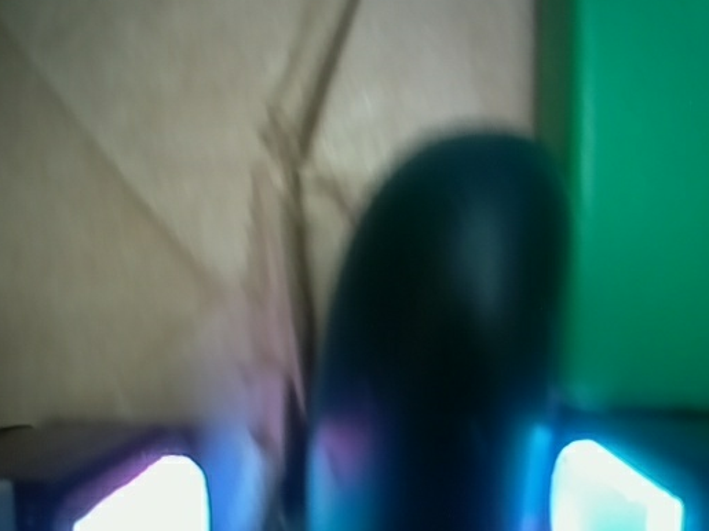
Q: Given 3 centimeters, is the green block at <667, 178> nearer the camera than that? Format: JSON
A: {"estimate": false}
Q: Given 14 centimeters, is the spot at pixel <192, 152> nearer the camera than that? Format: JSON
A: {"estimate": true}
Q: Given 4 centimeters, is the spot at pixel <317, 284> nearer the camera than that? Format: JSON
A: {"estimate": false}
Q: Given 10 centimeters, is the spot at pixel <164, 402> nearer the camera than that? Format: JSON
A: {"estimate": true}
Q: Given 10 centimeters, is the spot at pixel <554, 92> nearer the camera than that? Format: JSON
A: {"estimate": true}
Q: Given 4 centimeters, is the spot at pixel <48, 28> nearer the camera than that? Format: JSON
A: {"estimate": false}
